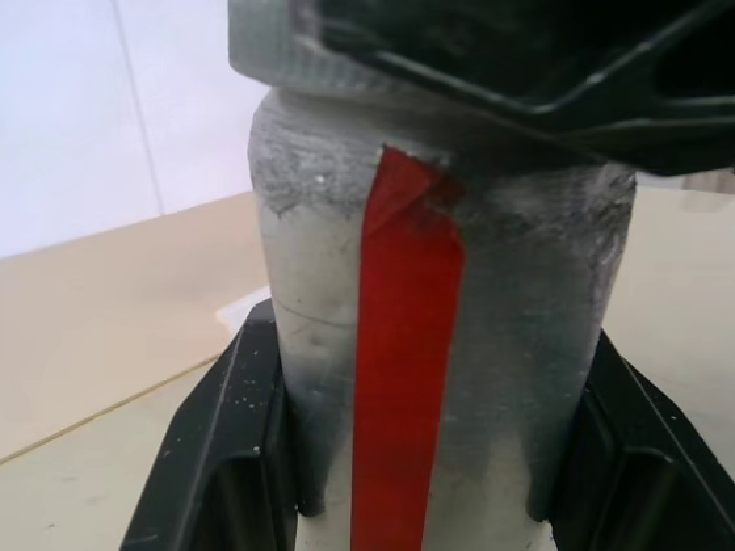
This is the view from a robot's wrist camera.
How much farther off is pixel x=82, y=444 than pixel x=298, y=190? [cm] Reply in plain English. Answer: Depth difference is 18.3 centimetres.
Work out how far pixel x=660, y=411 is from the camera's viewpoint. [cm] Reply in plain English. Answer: Estimated at 6.4 centimetres.
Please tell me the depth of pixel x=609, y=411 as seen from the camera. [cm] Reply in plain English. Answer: I'd estimate 6.3 centimetres.
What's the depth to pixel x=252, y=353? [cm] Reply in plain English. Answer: 7.0 centimetres from the camera.
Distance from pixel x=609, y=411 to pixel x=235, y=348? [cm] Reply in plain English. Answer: Roughly 4.9 centimetres in a straight line.
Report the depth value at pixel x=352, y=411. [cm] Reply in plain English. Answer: Maybe 6.0 centimetres.
